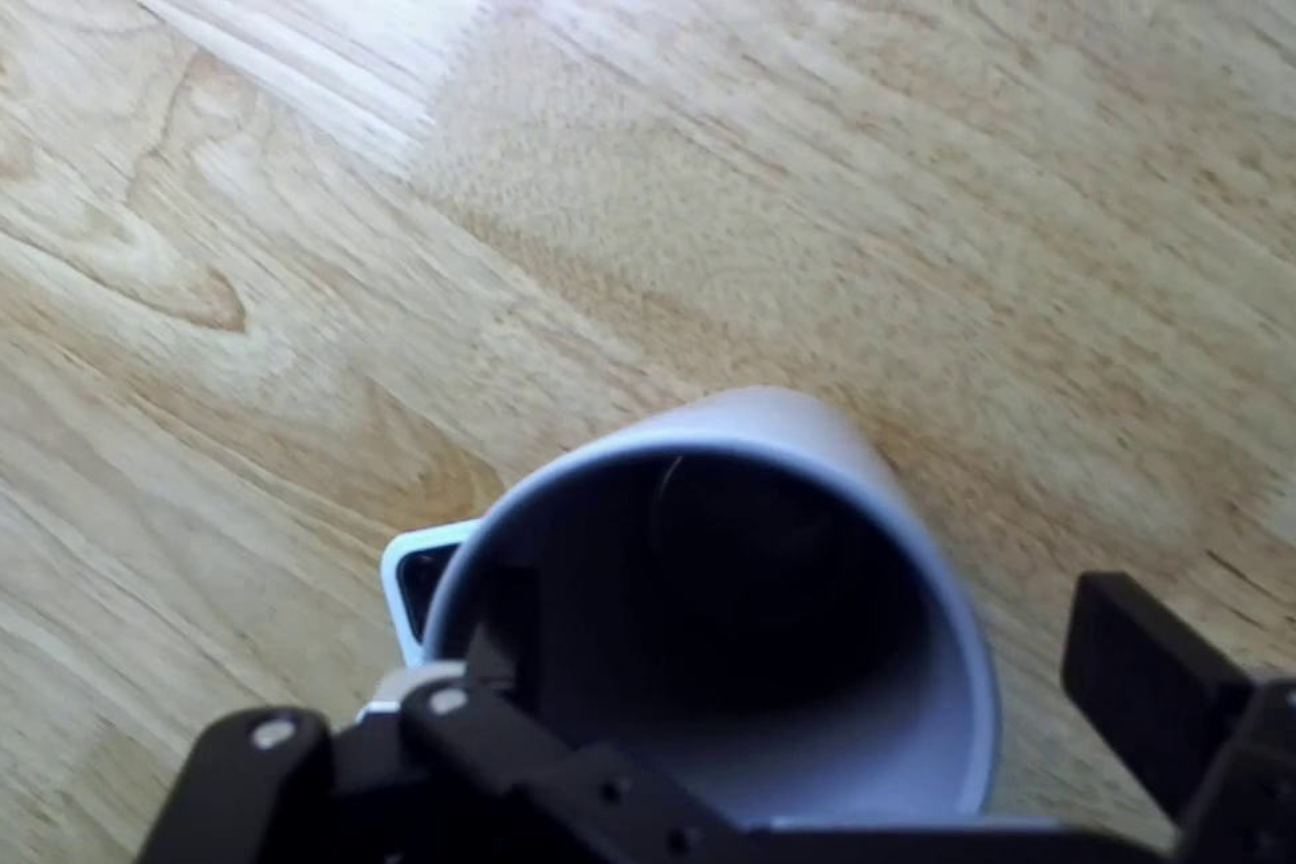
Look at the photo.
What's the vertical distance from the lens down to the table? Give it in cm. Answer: The camera is at 25.9 centimetres.
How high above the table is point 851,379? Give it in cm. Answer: It's 0.0 centimetres up.
